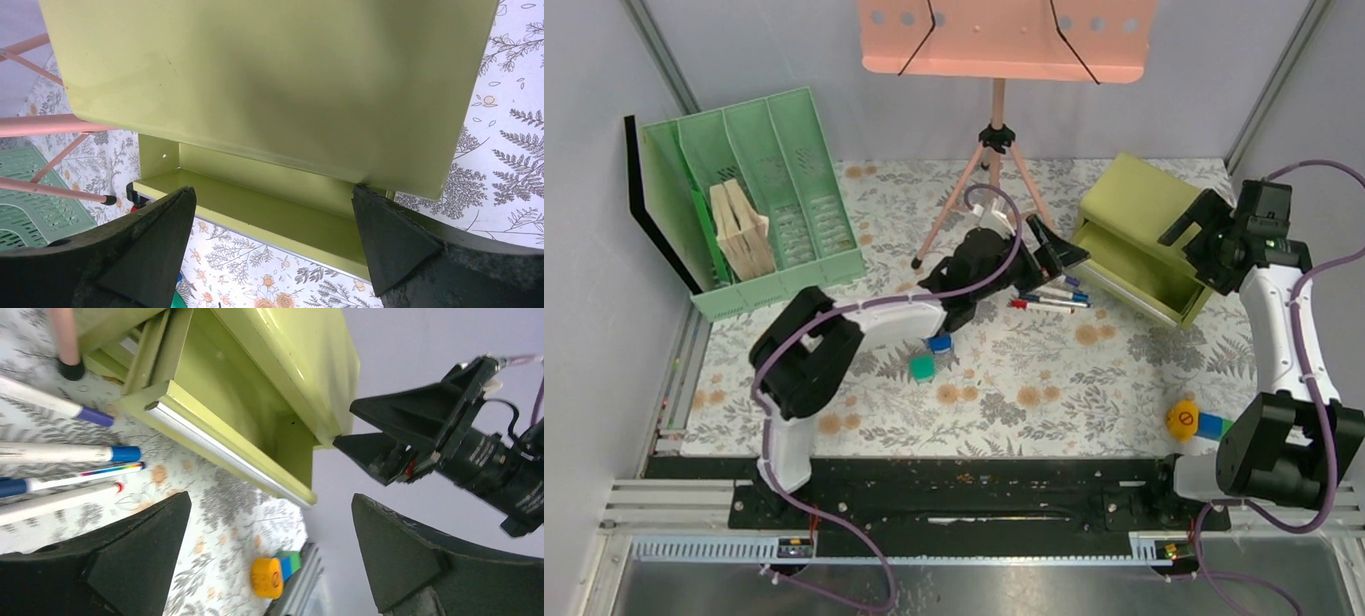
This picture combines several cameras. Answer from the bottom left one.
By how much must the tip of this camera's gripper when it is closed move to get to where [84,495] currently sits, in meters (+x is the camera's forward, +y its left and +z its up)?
(0.077, 0.154, -0.007)

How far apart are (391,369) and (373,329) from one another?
0.082 meters

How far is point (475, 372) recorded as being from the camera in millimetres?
239

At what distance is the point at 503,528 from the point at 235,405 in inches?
12.09

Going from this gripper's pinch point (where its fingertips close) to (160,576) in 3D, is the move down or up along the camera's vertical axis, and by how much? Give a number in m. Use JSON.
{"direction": "down", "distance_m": 0.026}

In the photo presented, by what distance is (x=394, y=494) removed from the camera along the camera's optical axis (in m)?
0.586

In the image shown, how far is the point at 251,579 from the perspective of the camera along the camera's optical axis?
1.426 ft

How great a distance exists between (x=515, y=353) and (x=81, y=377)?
602 millimetres

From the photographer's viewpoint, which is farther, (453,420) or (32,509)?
(453,420)

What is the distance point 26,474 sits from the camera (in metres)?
0.201

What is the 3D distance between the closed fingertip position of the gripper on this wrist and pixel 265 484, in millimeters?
118

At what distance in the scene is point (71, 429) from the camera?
9.21 inches

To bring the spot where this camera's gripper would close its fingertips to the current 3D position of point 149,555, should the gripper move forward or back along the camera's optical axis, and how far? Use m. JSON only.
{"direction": "back", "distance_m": 0.047}

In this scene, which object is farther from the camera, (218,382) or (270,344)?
(218,382)

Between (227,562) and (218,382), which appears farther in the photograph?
(227,562)

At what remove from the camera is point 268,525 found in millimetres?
508

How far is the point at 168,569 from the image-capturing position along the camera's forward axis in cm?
12.0

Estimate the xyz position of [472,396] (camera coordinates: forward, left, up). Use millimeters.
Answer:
(230, -168, 58)

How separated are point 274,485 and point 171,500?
0.495 ft

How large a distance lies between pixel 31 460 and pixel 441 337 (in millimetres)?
583

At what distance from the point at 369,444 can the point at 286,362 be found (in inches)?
6.59

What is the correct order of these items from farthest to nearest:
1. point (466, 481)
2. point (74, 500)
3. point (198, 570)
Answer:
1. point (198, 570)
2. point (466, 481)
3. point (74, 500)

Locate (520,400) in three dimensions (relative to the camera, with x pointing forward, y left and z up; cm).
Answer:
(45.6, -41.3, 10.9)

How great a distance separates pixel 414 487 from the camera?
0.567m

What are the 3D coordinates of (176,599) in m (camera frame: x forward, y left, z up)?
(0.305, 0.108, -0.150)

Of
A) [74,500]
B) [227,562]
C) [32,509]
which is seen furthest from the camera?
[227,562]

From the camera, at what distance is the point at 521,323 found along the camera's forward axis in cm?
42.8
